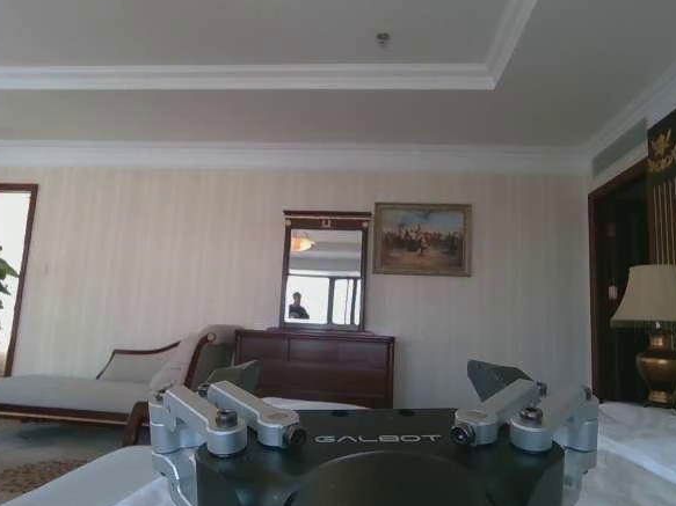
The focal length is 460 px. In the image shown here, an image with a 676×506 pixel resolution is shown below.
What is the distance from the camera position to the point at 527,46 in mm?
2567

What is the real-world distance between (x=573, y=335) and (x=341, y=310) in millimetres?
1880

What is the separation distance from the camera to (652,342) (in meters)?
2.377

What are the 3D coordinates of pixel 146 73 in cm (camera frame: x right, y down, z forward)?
(-132.3, -124.3, 318.3)

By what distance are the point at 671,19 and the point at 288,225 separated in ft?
9.209

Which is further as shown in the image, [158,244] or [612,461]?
[158,244]

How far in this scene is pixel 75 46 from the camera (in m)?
2.959

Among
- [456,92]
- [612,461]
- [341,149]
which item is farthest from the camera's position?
[341,149]

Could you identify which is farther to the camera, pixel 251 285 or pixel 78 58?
pixel 251 285

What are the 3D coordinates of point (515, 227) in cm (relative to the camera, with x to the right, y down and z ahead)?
(148.5, -21.2, 382.1)

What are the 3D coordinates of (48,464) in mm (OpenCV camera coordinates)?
(-1794, 1315, 2776)

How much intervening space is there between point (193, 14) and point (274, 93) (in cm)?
73.8

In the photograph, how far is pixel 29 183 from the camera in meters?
4.248

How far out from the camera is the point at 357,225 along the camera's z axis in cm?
389.2

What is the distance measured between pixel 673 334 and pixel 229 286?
3168 mm

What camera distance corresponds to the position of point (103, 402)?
3.095 m

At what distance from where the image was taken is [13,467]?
8.850 ft

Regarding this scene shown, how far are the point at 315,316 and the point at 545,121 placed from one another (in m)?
2.337

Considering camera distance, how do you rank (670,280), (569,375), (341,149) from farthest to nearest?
(341,149) > (569,375) > (670,280)

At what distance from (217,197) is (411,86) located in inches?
77.71

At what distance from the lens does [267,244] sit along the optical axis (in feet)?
13.043

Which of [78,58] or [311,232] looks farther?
[311,232]

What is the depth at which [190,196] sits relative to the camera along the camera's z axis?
4106 millimetres
